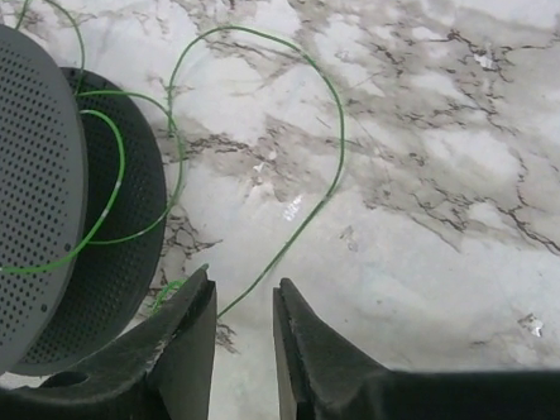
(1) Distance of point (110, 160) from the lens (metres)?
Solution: About 0.283 metres from the camera.
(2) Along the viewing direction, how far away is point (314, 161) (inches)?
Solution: It's 9.9 inches away.
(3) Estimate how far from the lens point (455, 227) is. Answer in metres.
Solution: It's roughly 0.224 metres from the lens.
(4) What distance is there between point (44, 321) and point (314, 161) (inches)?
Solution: That's roughly 5.8 inches.
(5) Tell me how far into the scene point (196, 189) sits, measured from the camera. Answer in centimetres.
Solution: Depth: 27.6 centimetres.
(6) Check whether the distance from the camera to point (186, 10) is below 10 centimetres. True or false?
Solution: False
